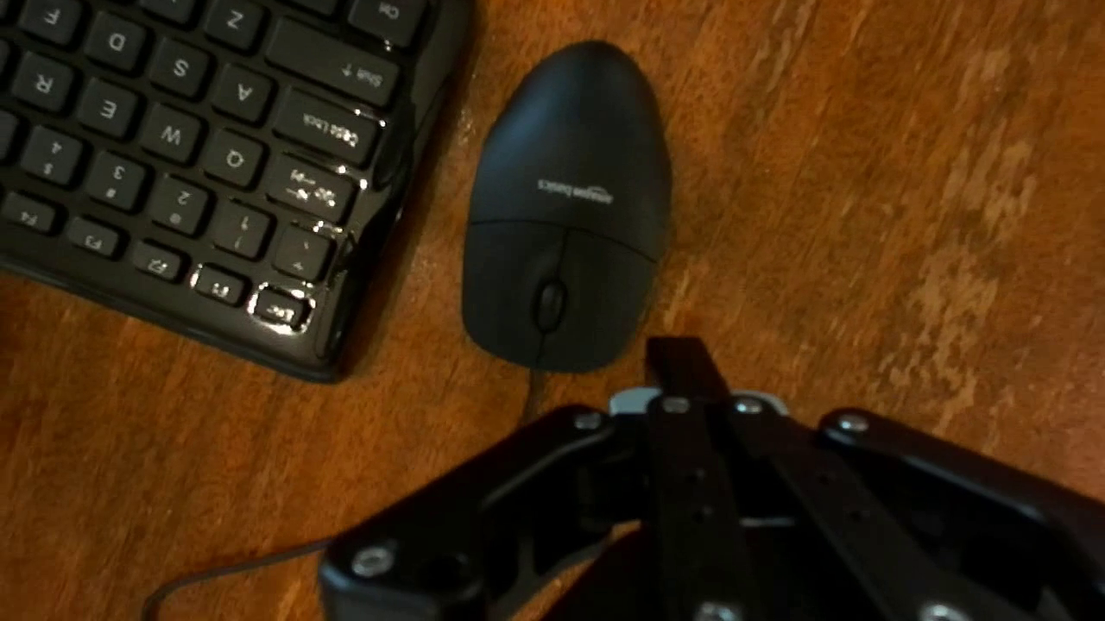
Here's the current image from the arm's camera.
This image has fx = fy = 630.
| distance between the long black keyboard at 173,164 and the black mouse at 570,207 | 11.8 centimetres |
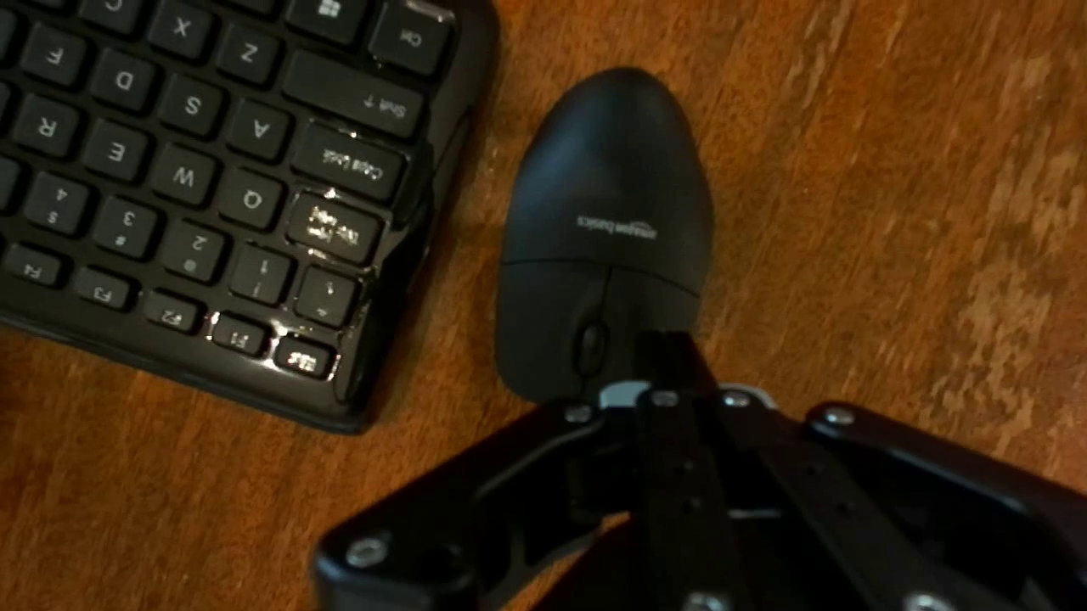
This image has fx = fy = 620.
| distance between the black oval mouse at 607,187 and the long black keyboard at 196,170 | 11.3 centimetres |
